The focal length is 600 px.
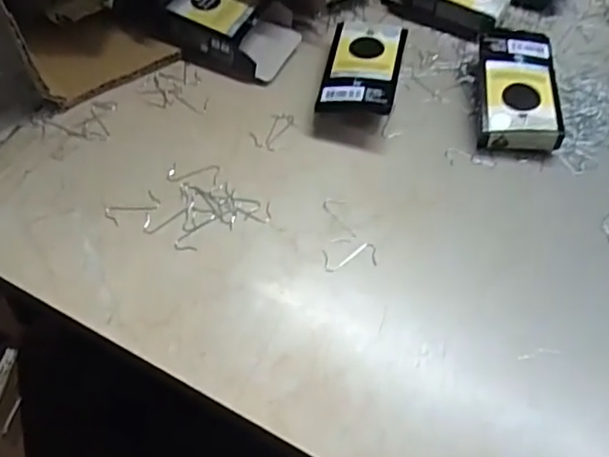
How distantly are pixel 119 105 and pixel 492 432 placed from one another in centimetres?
34.3

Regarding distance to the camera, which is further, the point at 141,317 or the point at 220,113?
the point at 220,113

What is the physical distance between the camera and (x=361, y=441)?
0.32 metres

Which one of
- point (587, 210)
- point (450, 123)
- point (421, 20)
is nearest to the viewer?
point (587, 210)

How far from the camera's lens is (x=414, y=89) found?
0.47m

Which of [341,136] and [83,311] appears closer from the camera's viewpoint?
[83,311]

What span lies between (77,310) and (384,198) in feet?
0.69

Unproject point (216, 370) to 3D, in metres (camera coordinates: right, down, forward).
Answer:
(-0.051, 0.082, 0.339)

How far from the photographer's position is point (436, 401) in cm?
33.1

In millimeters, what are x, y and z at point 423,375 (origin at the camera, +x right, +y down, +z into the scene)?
(68, 84, 339)

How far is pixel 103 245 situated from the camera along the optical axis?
0.39 meters

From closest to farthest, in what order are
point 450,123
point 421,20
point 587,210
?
1. point 587,210
2. point 450,123
3. point 421,20

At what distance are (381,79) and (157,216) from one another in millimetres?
185

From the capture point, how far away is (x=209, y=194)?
410 millimetres

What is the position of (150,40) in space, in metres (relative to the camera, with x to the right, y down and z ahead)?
(-0.122, -0.147, 0.486)

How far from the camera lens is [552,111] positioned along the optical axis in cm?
42.4

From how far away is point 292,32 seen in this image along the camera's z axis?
0.49 m

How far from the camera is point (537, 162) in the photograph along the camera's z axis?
1.412 feet

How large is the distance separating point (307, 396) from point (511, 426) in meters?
0.11

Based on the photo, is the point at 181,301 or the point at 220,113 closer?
the point at 181,301

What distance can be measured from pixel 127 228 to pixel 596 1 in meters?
0.44

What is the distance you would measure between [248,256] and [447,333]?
13.1cm

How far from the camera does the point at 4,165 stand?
1.393ft
